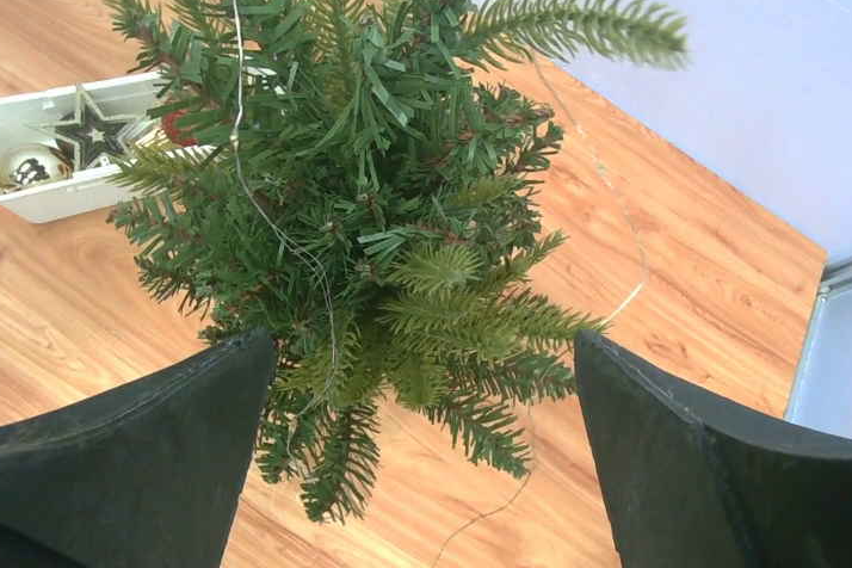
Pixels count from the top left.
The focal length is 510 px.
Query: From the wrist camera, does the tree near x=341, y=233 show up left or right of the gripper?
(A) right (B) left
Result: B
